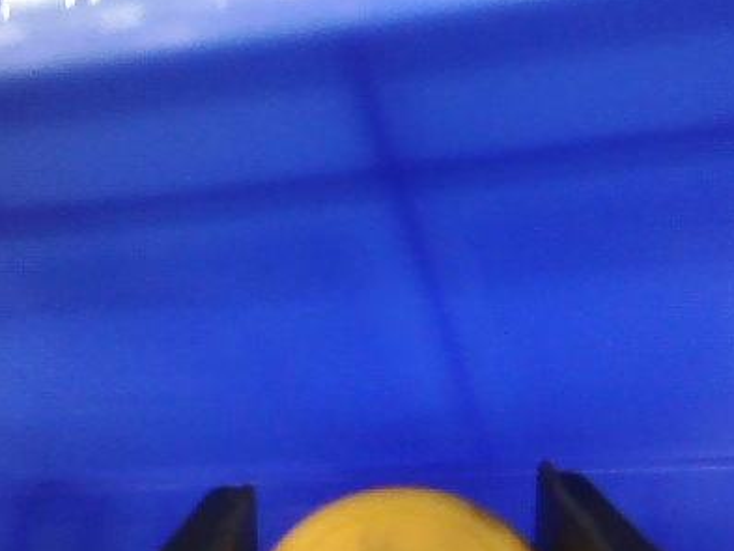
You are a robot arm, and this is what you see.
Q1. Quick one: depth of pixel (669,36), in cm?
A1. About 11.7 centimetres.

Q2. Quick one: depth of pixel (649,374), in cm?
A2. About 18.9 centimetres.

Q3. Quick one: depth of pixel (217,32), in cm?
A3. About 12.0 centimetres.

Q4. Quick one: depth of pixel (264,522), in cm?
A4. About 24.2 centimetres.

